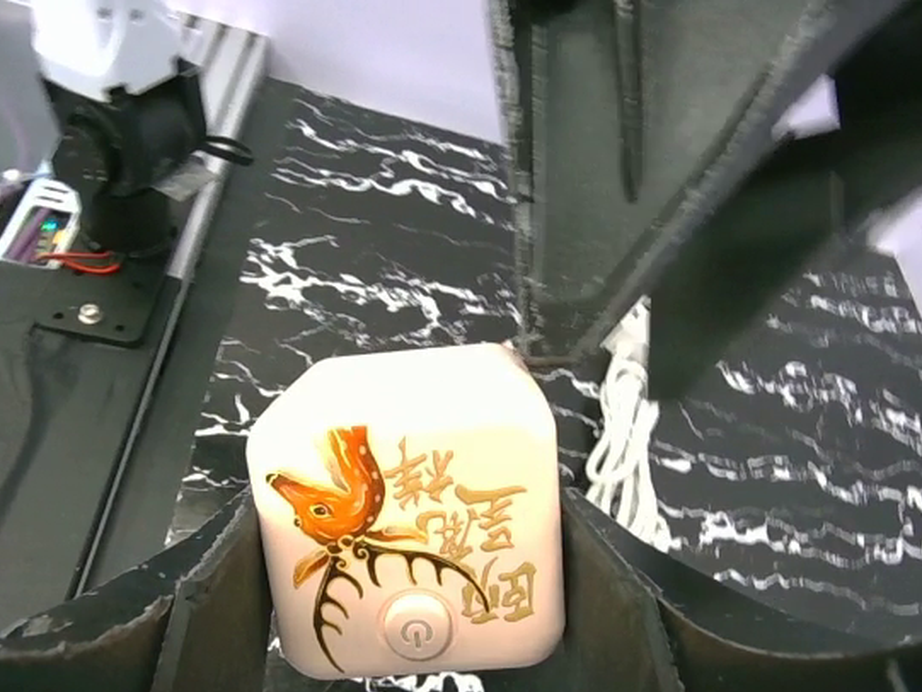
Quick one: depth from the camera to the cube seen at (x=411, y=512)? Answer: about 11.8 cm
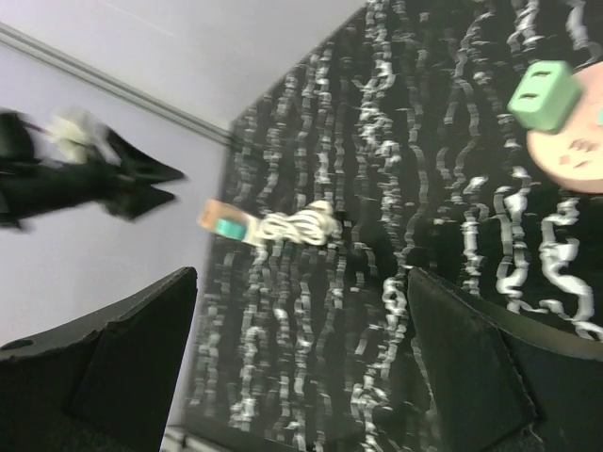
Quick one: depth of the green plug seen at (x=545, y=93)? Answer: about 27.0 cm
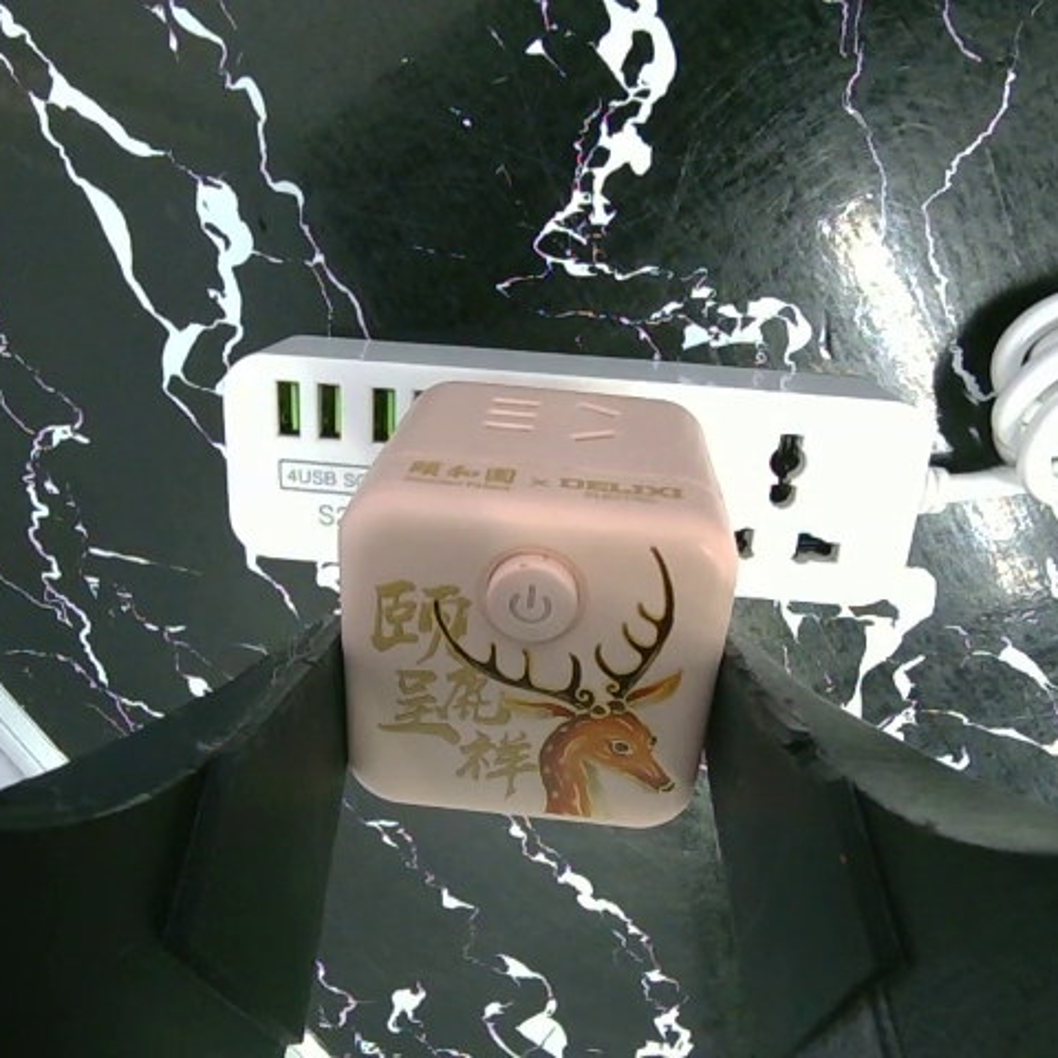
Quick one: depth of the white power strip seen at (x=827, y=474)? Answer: about 19.1 cm
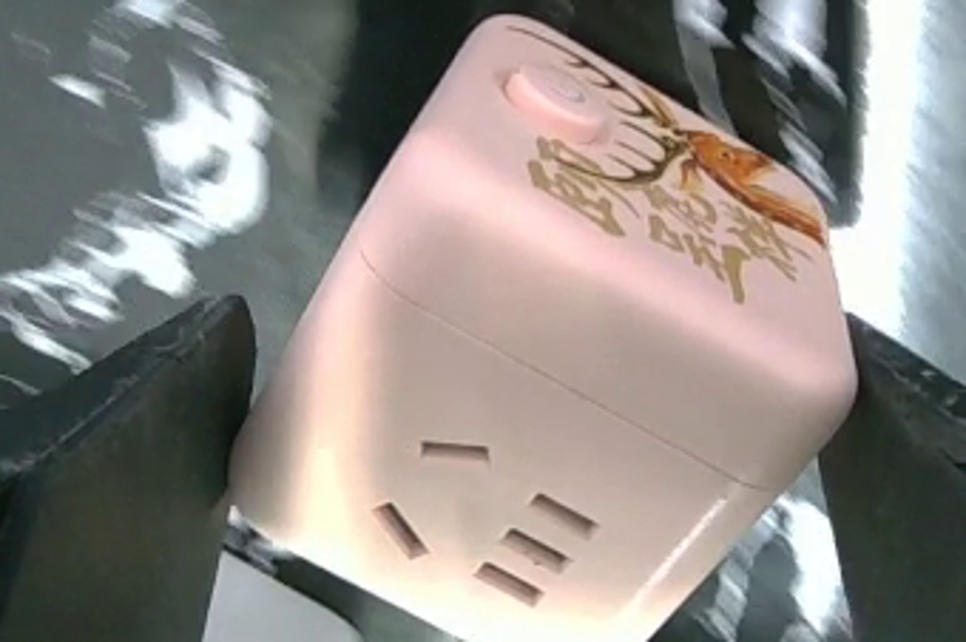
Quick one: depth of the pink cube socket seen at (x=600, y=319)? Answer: about 11.1 cm
